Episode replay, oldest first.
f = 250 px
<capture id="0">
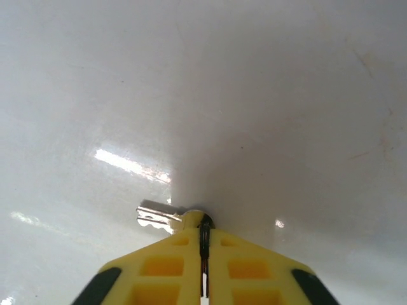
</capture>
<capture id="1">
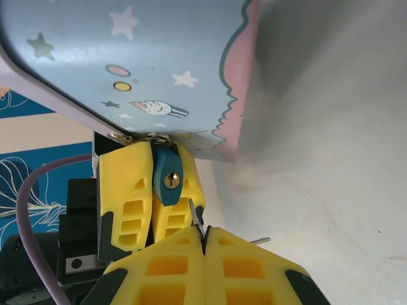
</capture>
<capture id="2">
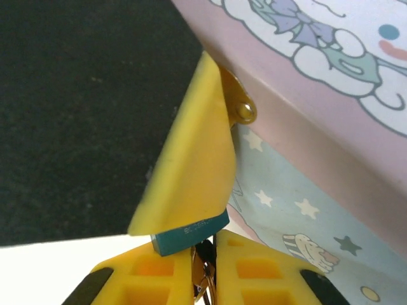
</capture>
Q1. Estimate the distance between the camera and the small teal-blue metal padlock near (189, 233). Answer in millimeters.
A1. 70

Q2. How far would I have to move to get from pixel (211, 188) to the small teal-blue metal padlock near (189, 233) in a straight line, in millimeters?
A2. 15

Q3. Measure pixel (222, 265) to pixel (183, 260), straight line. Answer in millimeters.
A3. 11

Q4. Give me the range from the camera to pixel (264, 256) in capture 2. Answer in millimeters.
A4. 70

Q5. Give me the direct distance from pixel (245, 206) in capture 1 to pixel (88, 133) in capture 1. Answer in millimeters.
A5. 648

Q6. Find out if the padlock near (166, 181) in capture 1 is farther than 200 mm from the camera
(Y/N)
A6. N

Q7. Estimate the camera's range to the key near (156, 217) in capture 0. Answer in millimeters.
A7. 99

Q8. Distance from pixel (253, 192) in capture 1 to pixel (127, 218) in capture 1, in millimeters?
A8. 171

